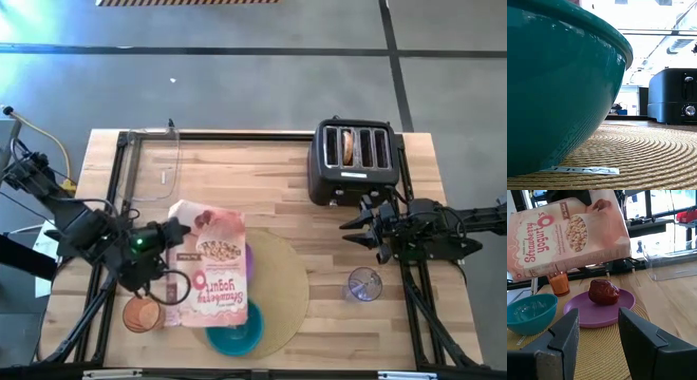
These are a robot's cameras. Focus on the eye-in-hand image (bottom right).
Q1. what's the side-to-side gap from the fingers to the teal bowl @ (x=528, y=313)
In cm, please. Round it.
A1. left by 17 cm

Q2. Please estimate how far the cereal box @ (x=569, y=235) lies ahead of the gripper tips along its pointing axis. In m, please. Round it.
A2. 0.30 m

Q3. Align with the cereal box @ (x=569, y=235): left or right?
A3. left

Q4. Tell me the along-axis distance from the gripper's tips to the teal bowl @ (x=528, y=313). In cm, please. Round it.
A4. 34 cm

